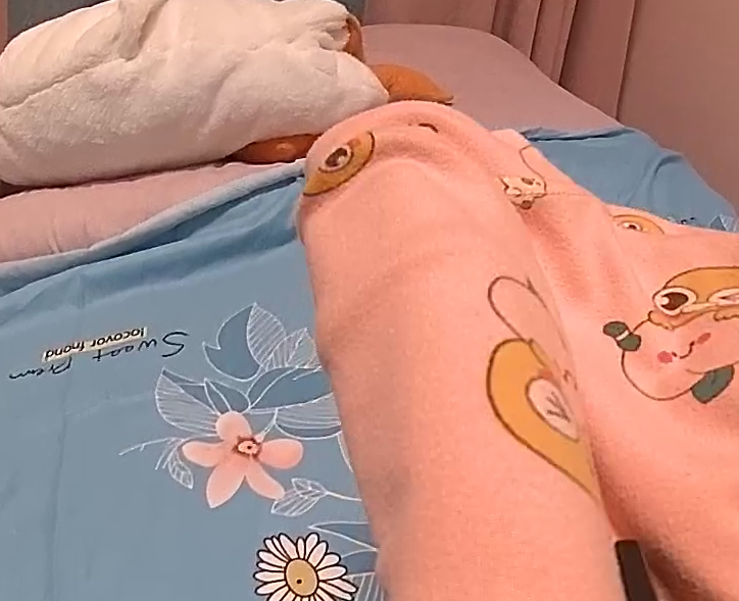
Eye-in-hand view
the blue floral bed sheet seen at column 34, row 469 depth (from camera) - 397 millimeters
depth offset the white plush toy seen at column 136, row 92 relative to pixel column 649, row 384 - 460 millimeters
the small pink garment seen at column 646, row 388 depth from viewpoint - 117 millimeters
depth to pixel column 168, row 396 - 465 millimeters
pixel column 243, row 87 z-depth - 636 millimeters
